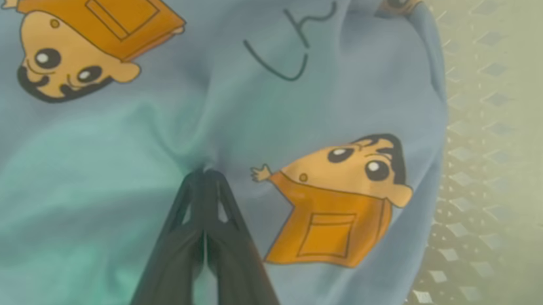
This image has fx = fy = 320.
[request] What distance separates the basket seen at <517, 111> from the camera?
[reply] 141 millimetres
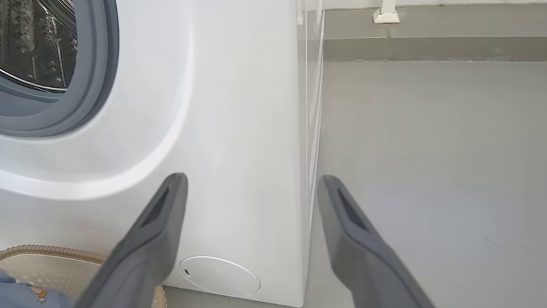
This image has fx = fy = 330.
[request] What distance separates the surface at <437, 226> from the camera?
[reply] 550 millimetres
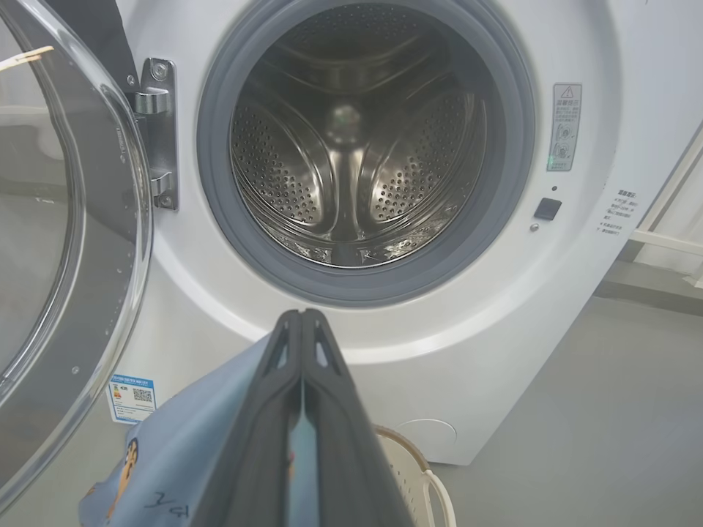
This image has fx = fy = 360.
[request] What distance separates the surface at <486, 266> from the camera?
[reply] 430 millimetres
